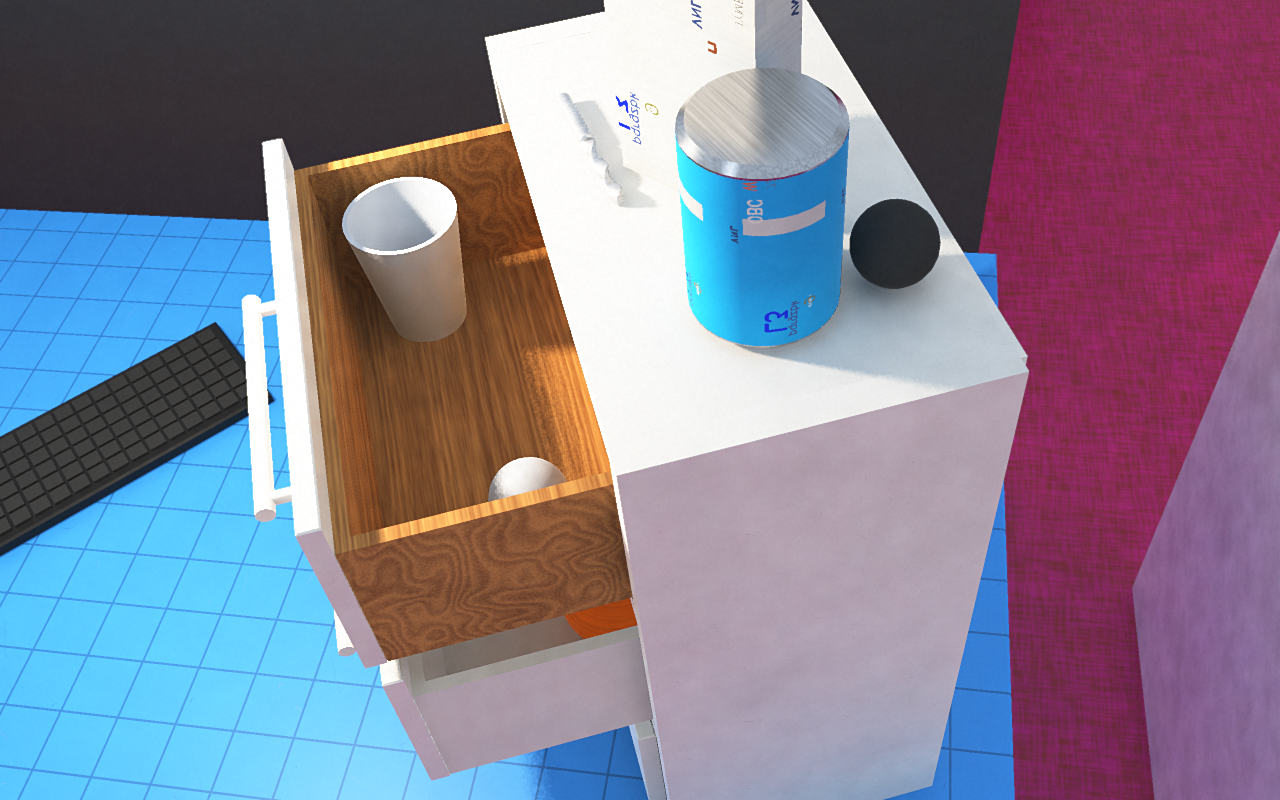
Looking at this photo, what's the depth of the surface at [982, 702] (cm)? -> 96.5 centimeters
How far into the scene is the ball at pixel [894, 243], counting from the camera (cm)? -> 57.8 centimeters
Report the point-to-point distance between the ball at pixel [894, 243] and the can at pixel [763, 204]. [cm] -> 8.9 centimeters
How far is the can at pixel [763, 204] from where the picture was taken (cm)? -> 51.9 centimeters
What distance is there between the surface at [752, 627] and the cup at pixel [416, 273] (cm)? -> 29.2 centimeters
